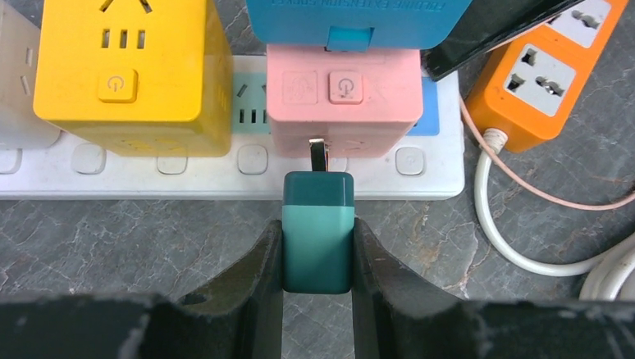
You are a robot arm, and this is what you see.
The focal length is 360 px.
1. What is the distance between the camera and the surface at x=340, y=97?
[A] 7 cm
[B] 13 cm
[B]
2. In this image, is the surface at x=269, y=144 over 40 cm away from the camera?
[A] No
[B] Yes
[A]
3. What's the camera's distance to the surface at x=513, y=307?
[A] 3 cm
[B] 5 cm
[A]
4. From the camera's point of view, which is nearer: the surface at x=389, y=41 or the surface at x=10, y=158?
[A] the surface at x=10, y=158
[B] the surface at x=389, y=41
[B]
